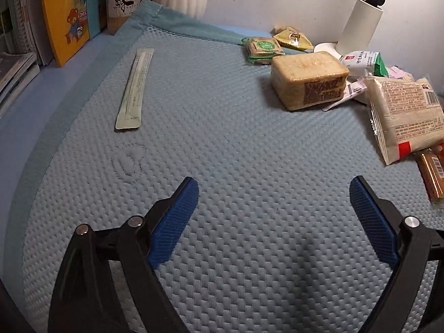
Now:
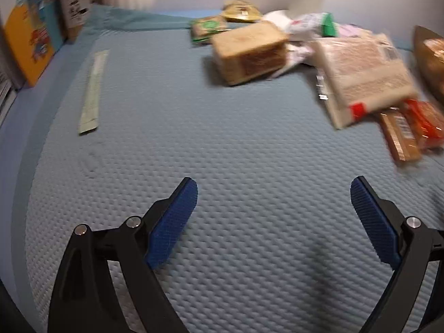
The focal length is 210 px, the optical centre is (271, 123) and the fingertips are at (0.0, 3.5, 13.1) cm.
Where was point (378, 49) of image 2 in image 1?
[422, 92]
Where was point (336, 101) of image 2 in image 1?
[385, 138]
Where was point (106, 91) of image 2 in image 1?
[152, 91]
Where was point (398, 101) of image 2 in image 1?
[435, 143]
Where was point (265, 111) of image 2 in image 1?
[323, 141]
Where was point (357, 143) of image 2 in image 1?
[400, 179]
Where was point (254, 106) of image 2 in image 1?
[313, 134]
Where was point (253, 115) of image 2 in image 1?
[312, 143]
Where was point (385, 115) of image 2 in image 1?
[424, 155]
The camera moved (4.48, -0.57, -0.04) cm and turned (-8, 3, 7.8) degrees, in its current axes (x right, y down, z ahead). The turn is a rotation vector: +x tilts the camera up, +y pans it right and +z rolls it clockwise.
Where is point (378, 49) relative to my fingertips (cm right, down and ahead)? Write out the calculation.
In image 1: (422, 92)
Lens distortion: too large to triangulate
Depth by eye ≈ 21.4 cm
Right of the camera ≈ 12.5 cm
Down from the camera ≈ -8.8 cm
From the fingertips = (right, down, depth) - fingertips = (12.5, -8.8, 21.4) - (0.0, 3.5, 13.1) = (12.5, -12.3, 8.3) cm
Would closing now pinch that exact spot? no
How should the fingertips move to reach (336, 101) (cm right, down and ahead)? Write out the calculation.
In image 1: (385, 138)
Lens distortion: too large to triangulate
Depth by eye ≈ 20.4 cm
Right of the camera ≈ 6.6 cm
Down from the camera ≈ -2.3 cm
From the fingertips = (right, down, depth) - fingertips = (6.6, -2.3, 20.4) - (0.0, 3.5, 13.1) = (6.6, -5.8, 7.3) cm
Would closing now pinch that exact spot? no
